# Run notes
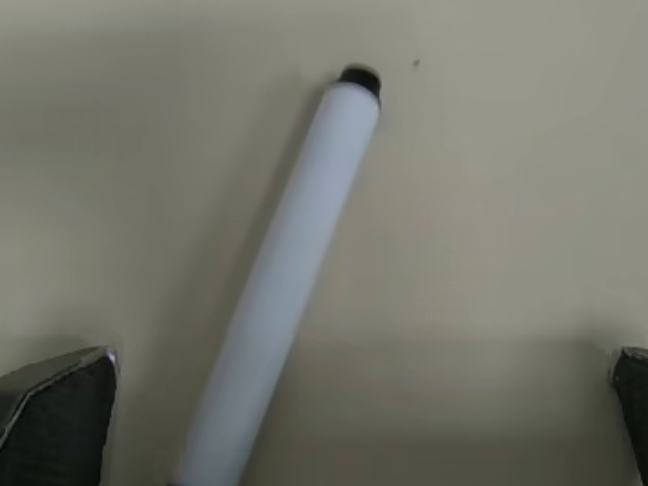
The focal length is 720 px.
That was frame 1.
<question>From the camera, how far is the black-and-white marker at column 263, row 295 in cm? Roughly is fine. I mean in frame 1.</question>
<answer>10</answer>
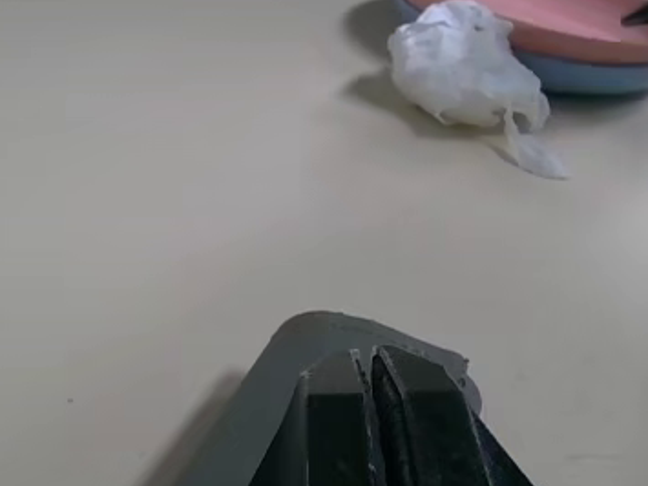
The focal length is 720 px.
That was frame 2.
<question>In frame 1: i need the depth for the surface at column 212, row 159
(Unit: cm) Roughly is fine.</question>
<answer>11</answer>
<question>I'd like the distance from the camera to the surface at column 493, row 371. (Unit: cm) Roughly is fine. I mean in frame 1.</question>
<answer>10</answer>
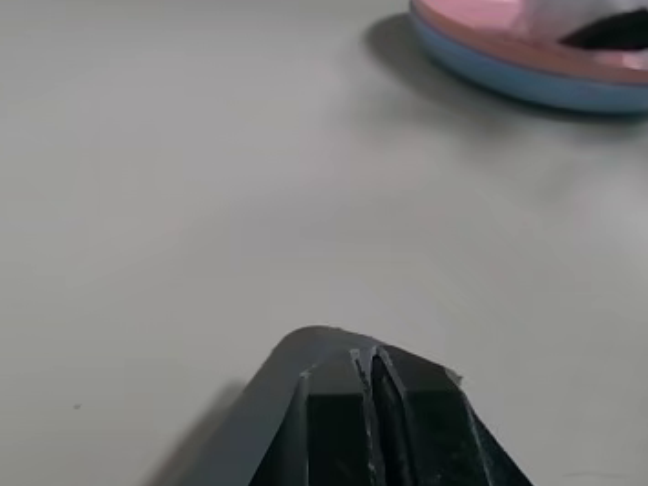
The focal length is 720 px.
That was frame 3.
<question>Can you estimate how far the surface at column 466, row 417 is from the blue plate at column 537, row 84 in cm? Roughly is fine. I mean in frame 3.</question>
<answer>36</answer>
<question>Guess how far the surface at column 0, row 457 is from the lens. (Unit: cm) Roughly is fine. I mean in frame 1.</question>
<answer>6</answer>
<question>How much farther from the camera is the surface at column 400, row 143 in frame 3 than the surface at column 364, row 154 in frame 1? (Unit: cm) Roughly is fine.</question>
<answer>26</answer>
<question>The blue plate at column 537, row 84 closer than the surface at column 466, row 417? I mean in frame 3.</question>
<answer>nope</answer>
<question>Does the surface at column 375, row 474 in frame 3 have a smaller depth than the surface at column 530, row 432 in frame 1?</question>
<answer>yep</answer>
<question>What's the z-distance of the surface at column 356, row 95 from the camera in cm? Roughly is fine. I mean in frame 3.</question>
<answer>41</answer>
